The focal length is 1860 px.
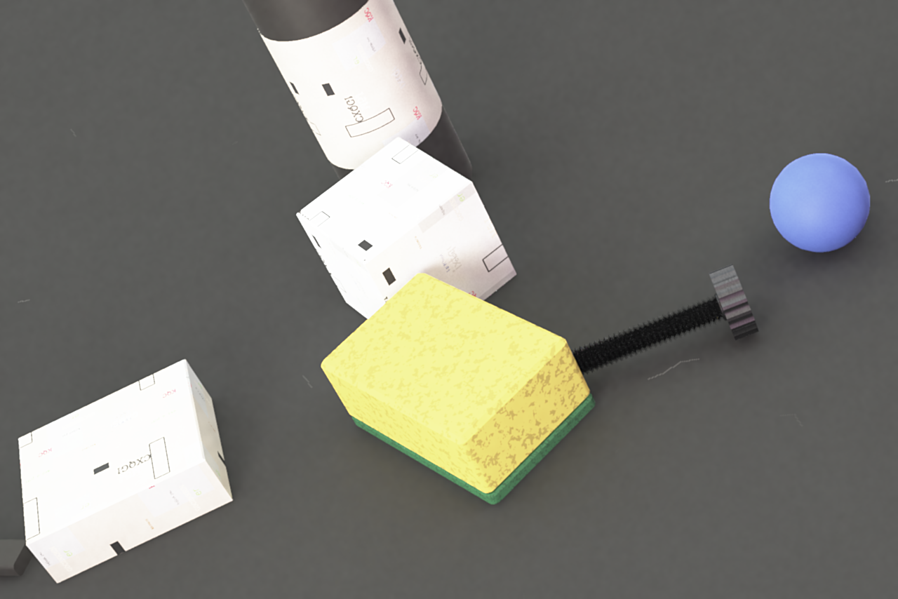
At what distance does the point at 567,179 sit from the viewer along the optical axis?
0.863m

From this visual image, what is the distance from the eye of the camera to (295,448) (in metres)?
0.798

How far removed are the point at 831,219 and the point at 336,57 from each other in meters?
0.230

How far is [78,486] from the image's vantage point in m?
0.790

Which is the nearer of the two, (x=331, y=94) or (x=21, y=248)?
(x=331, y=94)

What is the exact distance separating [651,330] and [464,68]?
10.67 inches

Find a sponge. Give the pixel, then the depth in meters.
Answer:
(459, 386), 0.727 meters

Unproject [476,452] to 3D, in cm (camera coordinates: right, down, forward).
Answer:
(1.1, 5.9, 71.1)

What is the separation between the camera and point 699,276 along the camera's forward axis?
78.0cm

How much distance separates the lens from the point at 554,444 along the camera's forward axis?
0.738m

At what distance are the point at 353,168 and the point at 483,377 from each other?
6.86 inches

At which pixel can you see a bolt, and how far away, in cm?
[676, 324], 74.0 cm

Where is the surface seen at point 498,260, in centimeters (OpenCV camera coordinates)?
(2.2, -1.7, 81.7)

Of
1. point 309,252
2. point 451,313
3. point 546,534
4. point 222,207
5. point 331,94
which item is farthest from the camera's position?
point 222,207

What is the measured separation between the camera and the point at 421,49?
0.994 metres

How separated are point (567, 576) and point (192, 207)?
36.2 cm

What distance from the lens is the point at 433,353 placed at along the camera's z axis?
0.747 metres

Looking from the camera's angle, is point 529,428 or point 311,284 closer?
point 529,428

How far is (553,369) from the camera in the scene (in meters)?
0.724
